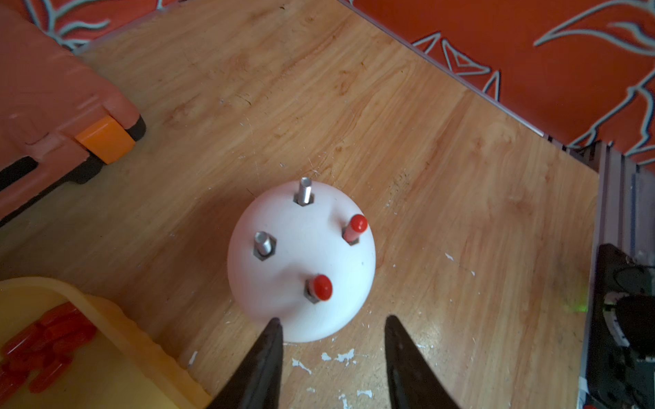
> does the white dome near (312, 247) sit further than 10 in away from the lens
no
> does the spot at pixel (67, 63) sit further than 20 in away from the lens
no
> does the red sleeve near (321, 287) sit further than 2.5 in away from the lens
yes
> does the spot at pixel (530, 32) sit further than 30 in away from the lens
no
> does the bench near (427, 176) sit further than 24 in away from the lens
no
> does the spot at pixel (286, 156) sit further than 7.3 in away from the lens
yes
